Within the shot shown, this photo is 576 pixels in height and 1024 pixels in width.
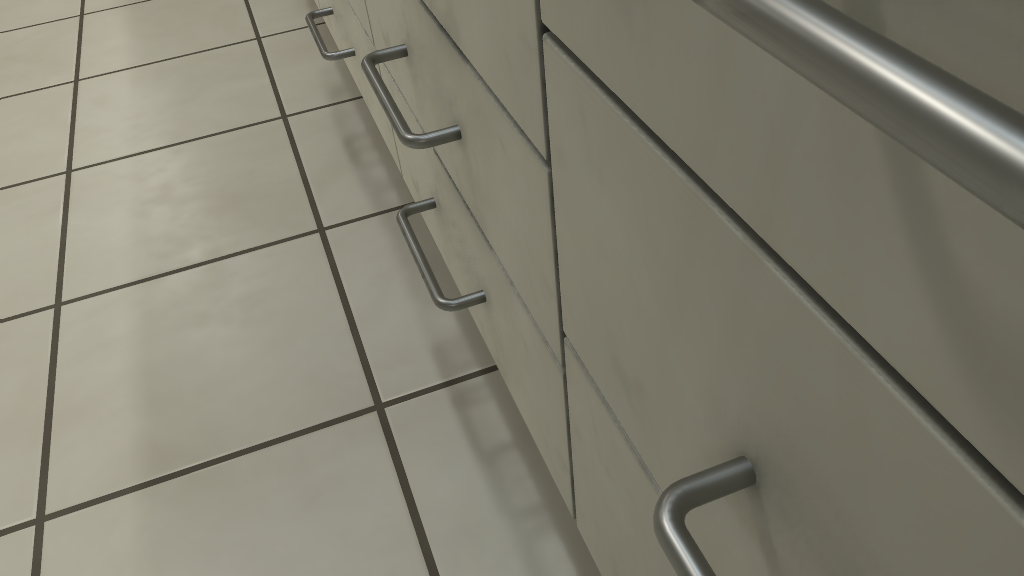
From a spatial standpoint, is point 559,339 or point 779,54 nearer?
point 779,54

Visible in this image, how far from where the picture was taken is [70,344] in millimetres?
905

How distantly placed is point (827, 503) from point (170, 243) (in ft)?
3.14

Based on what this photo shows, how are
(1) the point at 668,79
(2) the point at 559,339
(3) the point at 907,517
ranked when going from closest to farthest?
(3) the point at 907,517, (1) the point at 668,79, (2) the point at 559,339

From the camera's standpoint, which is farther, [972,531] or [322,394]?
[322,394]

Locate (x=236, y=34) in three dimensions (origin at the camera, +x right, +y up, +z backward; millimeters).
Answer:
(-496, 457, -1492)

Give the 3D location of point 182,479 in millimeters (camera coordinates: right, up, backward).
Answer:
(-299, -174, -753)

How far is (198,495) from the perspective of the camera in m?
0.74

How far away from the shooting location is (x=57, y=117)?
131.2 cm

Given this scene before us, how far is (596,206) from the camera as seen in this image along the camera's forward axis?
33.7 centimetres

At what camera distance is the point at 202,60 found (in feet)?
4.67

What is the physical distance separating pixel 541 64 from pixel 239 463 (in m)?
0.55

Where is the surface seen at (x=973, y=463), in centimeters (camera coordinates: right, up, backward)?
(9.4, -3.6, -16.9)

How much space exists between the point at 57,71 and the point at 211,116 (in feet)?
1.29

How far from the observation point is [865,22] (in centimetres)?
15.8

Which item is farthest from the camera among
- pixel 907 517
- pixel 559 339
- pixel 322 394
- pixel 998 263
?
pixel 322 394

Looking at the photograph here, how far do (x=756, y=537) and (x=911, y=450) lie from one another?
0.358 ft

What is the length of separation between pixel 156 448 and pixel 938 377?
75.8cm

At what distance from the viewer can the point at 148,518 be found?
72.4cm

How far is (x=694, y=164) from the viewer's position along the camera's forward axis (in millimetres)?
244

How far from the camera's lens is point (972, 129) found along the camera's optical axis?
9.4cm

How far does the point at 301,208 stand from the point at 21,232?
1.214 ft

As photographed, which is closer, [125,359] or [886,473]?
[886,473]
